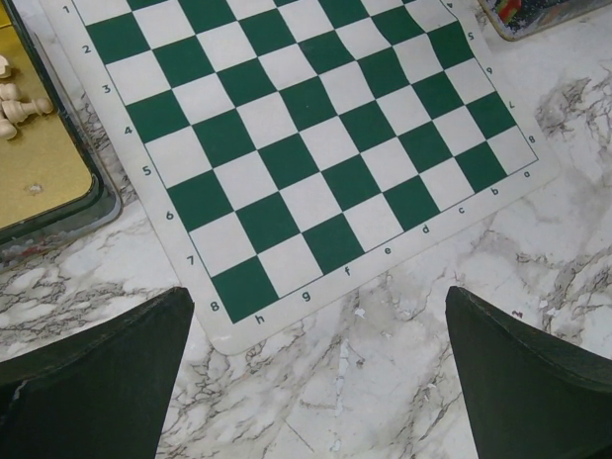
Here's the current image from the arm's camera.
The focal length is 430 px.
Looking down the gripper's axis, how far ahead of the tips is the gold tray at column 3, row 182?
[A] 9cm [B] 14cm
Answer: B
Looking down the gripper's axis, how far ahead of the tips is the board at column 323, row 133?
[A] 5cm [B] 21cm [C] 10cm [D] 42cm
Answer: B
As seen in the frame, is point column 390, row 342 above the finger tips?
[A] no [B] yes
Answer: A
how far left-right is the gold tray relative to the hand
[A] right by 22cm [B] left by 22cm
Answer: B
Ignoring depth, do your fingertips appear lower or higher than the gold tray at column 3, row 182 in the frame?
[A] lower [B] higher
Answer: A
